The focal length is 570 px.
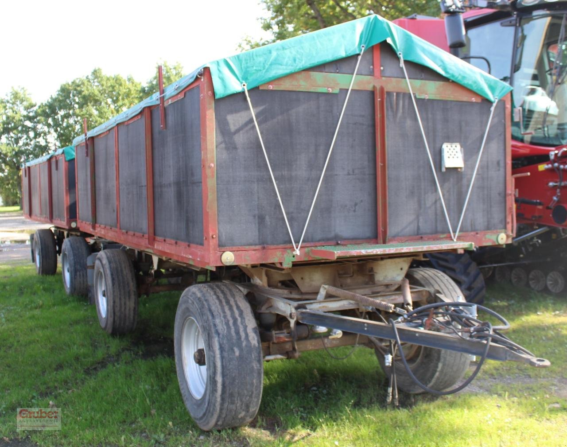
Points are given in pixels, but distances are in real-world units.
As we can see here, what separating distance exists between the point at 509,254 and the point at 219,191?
638 cm

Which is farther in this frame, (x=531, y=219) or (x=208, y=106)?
(x=531, y=219)

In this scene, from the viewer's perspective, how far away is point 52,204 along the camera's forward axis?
11.9m

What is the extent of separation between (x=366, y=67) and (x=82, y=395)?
3.66m

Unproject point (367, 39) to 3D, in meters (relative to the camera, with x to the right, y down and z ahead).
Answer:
(0.63, -1.38, 4.29)

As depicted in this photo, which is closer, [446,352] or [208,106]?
[208,106]

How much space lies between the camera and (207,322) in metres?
4.01

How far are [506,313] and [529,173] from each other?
195 centimetres

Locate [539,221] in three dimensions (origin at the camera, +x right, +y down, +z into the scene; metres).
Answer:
(3.33, -0.03, 7.43)

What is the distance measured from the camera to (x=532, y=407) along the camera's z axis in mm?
4574

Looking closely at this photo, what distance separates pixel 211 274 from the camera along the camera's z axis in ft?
18.7

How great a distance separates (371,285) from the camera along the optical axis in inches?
183

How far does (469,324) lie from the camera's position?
3883mm

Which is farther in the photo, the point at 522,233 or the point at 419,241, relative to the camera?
the point at 522,233

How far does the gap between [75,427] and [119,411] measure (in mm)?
365

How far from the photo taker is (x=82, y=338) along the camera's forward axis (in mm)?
6848

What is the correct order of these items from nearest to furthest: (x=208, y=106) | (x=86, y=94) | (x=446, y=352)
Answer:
(x=208, y=106) < (x=446, y=352) < (x=86, y=94)

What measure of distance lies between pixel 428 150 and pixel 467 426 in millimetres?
2100

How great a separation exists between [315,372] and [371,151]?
89.2 inches

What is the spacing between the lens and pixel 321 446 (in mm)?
3904

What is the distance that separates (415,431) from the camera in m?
4.10

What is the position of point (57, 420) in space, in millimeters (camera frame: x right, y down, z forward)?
(-1793, 1563, 4539)

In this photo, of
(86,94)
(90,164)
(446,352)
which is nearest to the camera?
(446,352)
